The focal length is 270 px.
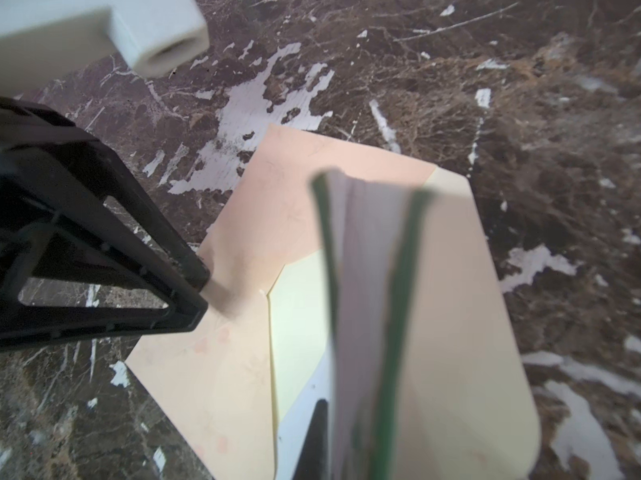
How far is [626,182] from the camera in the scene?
96mm

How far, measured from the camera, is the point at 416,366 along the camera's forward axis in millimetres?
101

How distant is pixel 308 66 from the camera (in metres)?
0.190

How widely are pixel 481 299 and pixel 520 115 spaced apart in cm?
8.3

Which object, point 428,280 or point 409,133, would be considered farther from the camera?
point 409,133

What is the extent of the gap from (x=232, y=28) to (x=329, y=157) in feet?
0.622

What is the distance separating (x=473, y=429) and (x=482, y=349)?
0.025 meters

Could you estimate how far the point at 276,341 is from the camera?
12.8 centimetres

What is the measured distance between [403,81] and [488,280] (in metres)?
0.113

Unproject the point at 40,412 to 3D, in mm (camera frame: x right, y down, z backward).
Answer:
(-176, 102, -175)

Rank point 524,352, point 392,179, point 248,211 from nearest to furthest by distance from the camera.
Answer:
point 524,352, point 392,179, point 248,211

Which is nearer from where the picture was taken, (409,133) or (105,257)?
(105,257)

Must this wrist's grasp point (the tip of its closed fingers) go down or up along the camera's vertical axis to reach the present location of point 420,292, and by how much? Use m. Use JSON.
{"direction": "up", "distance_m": 0.030}

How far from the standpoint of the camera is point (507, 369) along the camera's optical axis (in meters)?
0.091

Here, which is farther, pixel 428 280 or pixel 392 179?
pixel 392 179

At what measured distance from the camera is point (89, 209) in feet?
0.297

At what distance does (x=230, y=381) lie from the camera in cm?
13.0

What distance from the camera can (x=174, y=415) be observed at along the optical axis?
0.136m

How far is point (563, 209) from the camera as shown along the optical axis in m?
0.101

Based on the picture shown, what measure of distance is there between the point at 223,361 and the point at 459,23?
21.6 cm

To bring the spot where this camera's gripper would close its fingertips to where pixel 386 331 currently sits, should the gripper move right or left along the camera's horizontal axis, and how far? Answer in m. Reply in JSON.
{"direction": "right", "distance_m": 0.025}

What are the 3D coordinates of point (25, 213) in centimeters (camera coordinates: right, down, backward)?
(-8.5, -0.7, -8.0)

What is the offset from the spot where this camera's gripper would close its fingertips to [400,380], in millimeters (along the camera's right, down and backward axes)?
(28, -1, -7)

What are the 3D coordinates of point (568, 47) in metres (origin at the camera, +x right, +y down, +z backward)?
(0.116, -0.085, -0.122)

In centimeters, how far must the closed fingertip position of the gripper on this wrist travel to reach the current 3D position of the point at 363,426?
2.2

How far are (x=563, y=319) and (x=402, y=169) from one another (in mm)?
84

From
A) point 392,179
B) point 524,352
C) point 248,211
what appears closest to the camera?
point 524,352
